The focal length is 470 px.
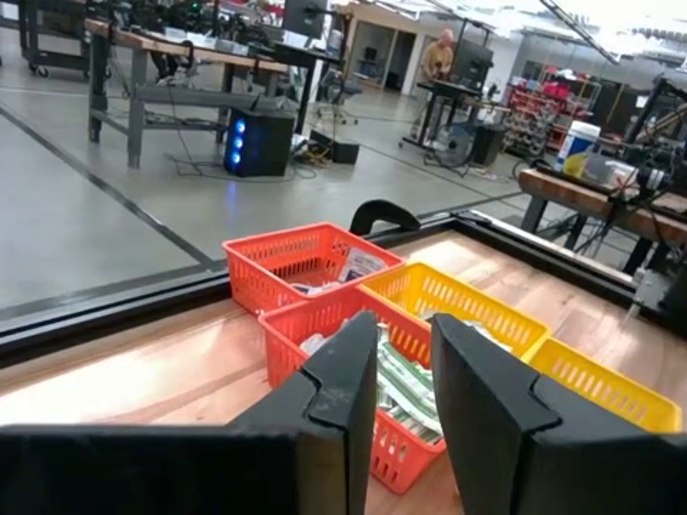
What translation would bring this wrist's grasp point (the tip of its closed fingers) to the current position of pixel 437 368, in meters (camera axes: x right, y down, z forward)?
(0.004, 0.003, -0.013)

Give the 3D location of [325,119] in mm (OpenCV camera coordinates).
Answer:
(-147, -1162, 3923)

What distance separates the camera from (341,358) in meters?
0.08

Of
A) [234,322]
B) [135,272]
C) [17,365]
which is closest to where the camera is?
[17,365]

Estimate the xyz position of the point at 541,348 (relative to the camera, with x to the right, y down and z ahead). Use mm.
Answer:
(174, 80, 397)

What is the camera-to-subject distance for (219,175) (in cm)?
306.5

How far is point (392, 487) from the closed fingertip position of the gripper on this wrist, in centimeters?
21.5

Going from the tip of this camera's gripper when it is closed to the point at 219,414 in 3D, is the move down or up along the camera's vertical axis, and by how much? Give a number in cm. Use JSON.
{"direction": "down", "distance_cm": 8.5}

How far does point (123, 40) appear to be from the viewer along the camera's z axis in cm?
219.0

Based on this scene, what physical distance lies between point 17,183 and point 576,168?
8.260 ft

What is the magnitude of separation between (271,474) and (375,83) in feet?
15.29

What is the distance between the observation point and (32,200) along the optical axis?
2210 mm

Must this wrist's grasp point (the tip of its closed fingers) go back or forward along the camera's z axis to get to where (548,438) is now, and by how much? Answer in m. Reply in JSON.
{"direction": "back", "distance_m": 0.055}

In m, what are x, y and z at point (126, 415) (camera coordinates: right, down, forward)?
(-0.138, 0.101, 0.298)

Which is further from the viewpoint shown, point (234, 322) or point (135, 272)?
point (135, 272)

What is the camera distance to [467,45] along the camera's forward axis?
12.379 ft

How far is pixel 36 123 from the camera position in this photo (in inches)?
126.74

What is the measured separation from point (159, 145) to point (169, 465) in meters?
3.73

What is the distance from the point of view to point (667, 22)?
334.8cm

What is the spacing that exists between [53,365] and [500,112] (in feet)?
13.26

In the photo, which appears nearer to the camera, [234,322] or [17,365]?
[17,365]

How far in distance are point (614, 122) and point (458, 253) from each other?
3472mm

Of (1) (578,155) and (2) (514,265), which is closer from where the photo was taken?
(2) (514,265)

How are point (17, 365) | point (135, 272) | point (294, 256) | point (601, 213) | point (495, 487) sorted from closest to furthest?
point (495, 487) → point (17, 365) → point (294, 256) → point (601, 213) → point (135, 272)

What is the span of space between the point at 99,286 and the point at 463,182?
300.7 centimetres

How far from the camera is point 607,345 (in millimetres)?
512

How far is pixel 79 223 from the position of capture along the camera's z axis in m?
2.10
